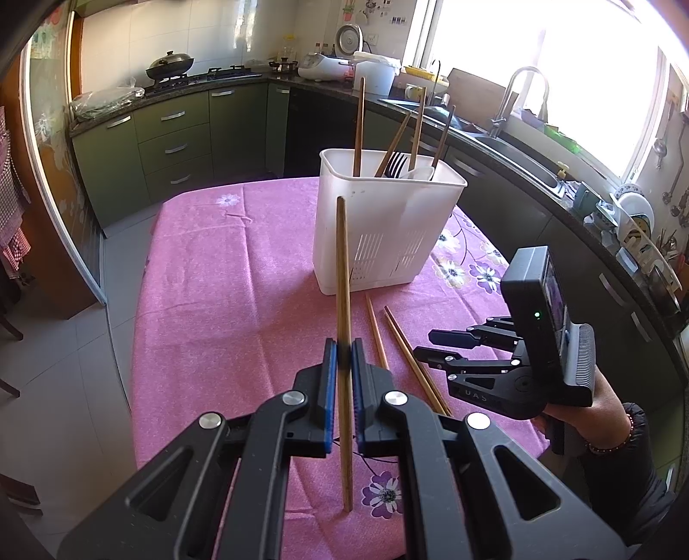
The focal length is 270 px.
### Report the depth value at point (x=135, y=375). Give it in centimeters. Return JSON.
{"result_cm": 20.4}

### What distance is the table seen at (x=224, y=276) from the camera at (centimeters)? Return JSON.
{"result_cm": 31.1}

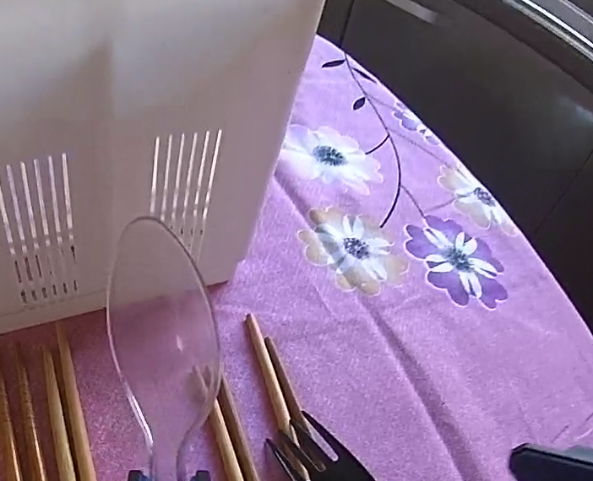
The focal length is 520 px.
### Report the depth value at point (x=356, y=48). Give it in centimeters. Return JSON.
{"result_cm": 79.7}

### What distance is point (x=211, y=120) from the camera at (centimeters)? Return JSON.
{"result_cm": 17.2}

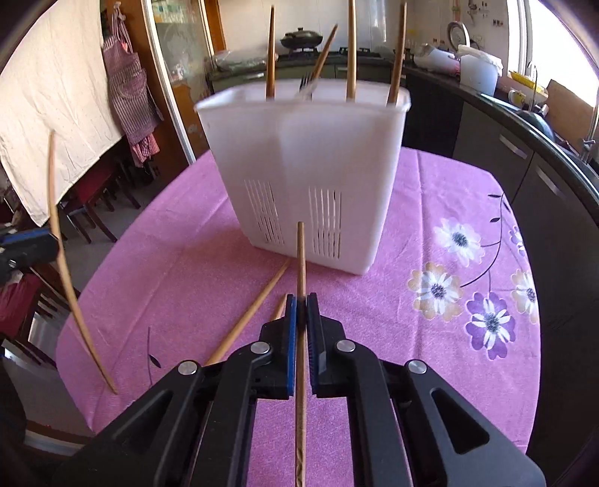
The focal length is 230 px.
### Report the depth value at the white plastic utensil holder seen at (x=300, y=157). Give it in centimeters. Return JSON.
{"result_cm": 13.4}

### What distance is point (x=325, y=216) from the camera at (centimeters)? Return JSON.
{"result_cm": 16.8}

